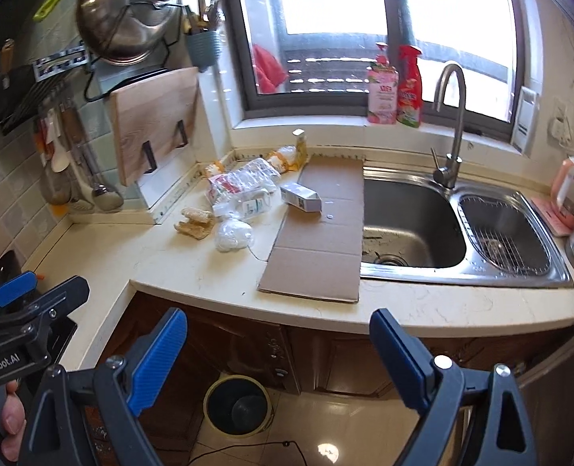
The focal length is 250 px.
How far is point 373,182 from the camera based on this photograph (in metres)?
0.67

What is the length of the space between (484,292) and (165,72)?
32.98 inches

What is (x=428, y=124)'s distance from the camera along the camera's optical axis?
0.68 metres

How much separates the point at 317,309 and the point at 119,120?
0.50m

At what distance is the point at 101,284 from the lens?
44.3cm

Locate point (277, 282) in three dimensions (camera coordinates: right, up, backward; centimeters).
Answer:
(-1.6, -8.1, -40.0)

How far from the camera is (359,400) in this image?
0.81 metres

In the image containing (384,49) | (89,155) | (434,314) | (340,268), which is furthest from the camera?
(384,49)

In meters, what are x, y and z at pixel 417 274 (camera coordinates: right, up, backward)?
(0.231, -0.072, -0.386)

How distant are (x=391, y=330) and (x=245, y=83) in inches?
36.94

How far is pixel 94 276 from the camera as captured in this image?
1.519 feet

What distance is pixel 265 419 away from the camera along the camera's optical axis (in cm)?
61.7

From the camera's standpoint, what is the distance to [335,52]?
65.9 cm

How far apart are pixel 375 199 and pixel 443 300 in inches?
16.65

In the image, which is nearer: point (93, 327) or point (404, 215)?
point (93, 327)

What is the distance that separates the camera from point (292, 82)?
769 millimetres

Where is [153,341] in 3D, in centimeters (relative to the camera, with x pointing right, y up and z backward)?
(-5.2, -4.2, -7.9)

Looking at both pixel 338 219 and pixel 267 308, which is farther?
pixel 338 219

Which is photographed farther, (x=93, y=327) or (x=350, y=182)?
(x=350, y=182)

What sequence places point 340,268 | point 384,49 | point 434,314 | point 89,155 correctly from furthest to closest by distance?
point 384,49 > point 89,155 > point 340,268 > point 434,314

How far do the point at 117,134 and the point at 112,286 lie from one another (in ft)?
1.08

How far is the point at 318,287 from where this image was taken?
15.07 inches

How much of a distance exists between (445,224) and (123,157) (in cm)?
80.7
